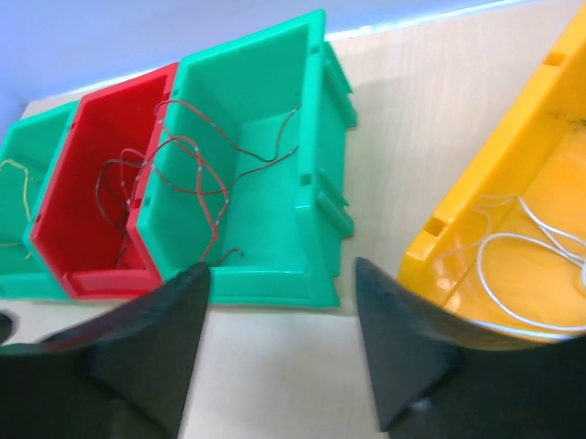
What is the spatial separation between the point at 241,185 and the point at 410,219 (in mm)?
140

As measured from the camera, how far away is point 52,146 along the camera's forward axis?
0.36 meters

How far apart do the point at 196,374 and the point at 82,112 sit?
0.24 m

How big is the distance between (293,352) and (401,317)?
0.16 meters

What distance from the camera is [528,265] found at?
7.33 inches

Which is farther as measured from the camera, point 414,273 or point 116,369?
point 414,273

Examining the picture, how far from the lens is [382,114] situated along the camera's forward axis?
0.27 m

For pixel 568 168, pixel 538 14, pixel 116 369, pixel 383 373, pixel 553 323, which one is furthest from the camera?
pixel 538 14

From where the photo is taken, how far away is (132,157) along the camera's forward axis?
340 millimetres

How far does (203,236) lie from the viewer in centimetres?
26.9

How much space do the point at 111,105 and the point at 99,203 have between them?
0.298 feet

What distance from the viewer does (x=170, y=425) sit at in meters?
0.10

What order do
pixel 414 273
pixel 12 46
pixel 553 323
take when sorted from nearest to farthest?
1. pixel 414 273
2. pixel 553 323
3. pixel 12 46

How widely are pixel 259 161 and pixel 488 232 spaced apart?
0.18m

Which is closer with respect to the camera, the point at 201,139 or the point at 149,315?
the point at 149,315

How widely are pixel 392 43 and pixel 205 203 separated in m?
0.20

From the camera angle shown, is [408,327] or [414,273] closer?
[408,327]

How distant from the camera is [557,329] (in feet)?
0.56

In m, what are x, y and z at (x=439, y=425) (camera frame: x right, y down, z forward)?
(0.028, 0.040, 0.069)

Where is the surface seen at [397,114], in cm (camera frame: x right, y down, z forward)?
(7.7, -7.8, 26.9)

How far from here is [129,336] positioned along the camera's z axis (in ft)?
0.26

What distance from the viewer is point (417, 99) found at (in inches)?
10.47

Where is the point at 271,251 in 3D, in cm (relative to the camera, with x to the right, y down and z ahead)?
(-1.6, 2.3, 26.5)
